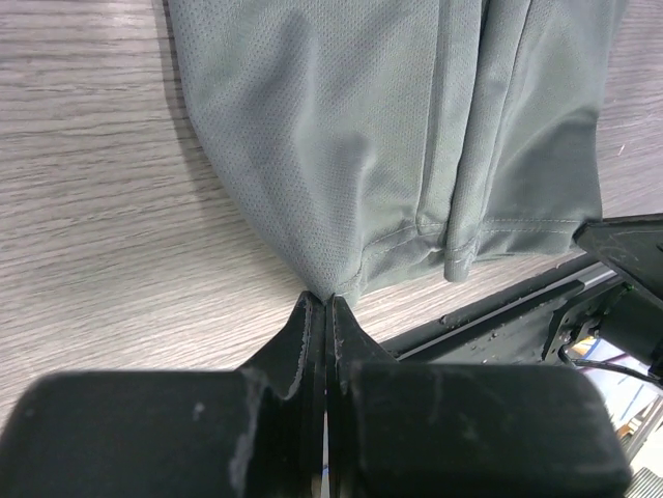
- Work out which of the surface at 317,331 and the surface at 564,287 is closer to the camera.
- the surface at 317,331
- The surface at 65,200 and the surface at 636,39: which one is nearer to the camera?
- the surface at 65,200
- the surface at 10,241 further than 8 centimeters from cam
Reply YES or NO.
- YES
